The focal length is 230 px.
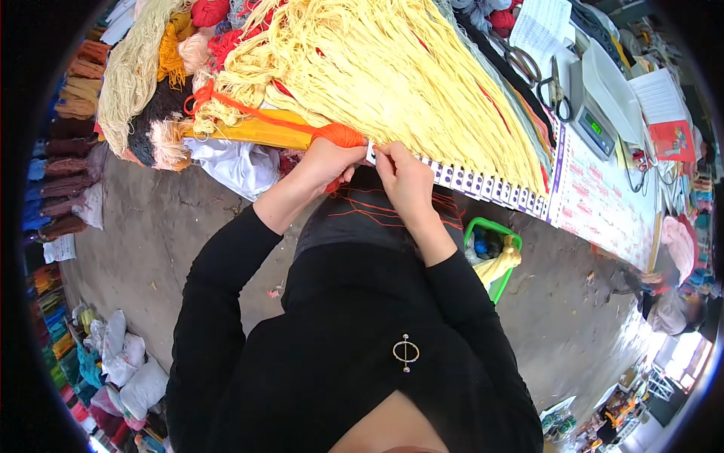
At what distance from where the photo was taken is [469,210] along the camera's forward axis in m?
1.046

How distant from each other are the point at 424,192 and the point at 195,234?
1252mm

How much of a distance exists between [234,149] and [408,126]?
538mm

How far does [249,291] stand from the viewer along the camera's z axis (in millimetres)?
1062

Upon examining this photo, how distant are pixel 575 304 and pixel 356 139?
206.0cm

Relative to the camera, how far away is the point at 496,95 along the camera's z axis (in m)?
0.295

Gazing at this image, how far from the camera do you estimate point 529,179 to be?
353mm

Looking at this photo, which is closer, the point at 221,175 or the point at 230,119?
the point at 230,119

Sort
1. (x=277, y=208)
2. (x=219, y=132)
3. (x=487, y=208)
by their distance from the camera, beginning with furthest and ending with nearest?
1. (x=487, y=208)
2. (x=219, y=132)
3. (x=277, y=208)

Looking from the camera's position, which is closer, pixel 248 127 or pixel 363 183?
pixel 248 127

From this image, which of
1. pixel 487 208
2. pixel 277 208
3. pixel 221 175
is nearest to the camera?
pixel 277 208

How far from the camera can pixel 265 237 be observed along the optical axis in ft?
0.999

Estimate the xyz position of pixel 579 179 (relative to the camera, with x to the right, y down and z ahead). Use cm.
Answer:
(49.9, -14.2, 39.8)

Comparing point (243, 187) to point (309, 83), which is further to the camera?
point (243, 187)

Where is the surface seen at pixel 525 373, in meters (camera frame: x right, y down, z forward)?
(1.238, 1.155, 1.399)

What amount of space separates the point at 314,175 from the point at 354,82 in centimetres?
16.7

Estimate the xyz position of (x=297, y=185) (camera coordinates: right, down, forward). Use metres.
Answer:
(-0.095, -0.060, 0.258)

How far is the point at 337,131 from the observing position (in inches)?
11.05

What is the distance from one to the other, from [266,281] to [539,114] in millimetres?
1252

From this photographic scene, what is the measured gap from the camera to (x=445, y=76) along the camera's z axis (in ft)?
0.921

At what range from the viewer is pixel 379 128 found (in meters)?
0.321

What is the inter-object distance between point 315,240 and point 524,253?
1.181 meters

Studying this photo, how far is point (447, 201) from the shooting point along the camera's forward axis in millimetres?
581
